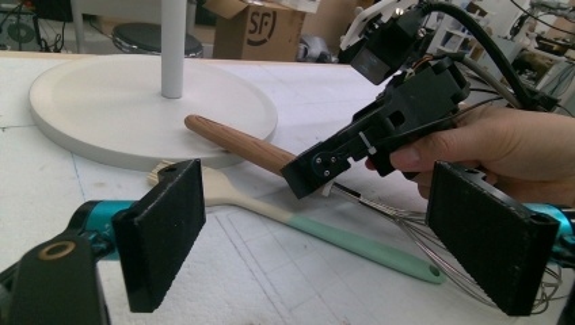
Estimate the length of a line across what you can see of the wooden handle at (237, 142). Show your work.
Actual span ~ 1.6 cm
Endpoints: (233, 152), (242, 133)
Apparent span = sqrt((242 - 233)**2 + (152 - 133)**2) = 21 px
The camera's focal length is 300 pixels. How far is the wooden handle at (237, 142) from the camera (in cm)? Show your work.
Depth = focal length * actual span / apparent span = 300 * 1.6 / 21 = 22.9 cm
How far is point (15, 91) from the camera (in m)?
0.243
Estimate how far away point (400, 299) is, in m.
0.173
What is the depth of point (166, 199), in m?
0.064
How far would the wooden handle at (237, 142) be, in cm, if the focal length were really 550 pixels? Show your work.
Depth = focal length * actual span / apparent span = 550 * 1.6 / 21 = 41.9 cm
